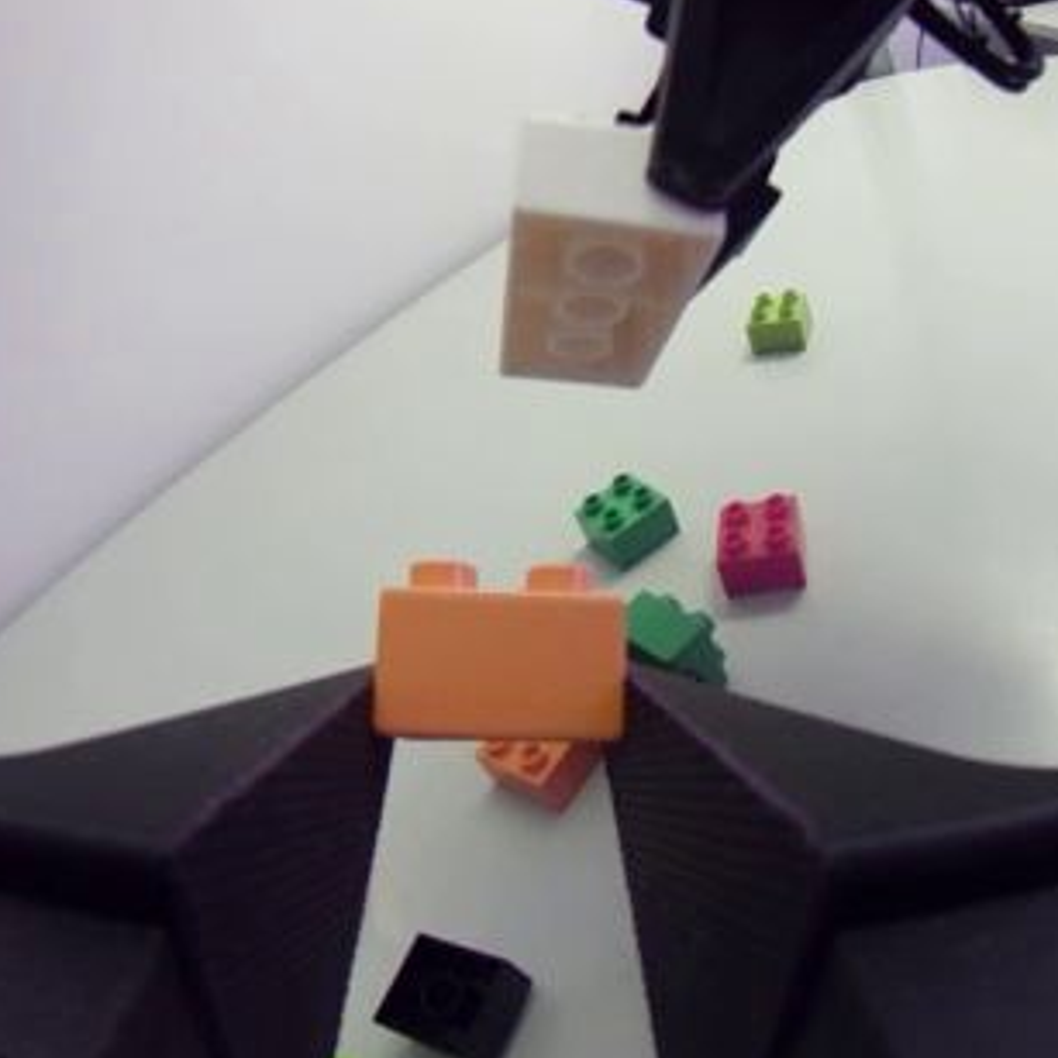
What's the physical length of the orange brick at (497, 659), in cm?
3.4 centimetres
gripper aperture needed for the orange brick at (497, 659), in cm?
1.9 centimetres
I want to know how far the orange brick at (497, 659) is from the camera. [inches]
4.1 inches
